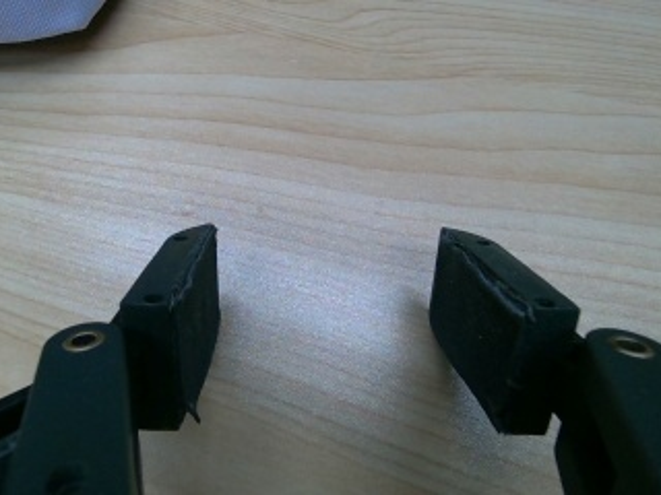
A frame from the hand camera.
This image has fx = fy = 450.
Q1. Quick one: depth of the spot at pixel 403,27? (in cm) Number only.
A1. 16.6

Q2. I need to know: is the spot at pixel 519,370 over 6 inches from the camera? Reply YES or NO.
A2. NO

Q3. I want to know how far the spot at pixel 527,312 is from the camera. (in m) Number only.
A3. 0.068

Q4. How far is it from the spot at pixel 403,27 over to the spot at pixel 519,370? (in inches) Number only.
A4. 5.4

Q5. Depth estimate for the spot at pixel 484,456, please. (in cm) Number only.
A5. 9.6

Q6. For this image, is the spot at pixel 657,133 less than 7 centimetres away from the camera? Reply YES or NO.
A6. NO

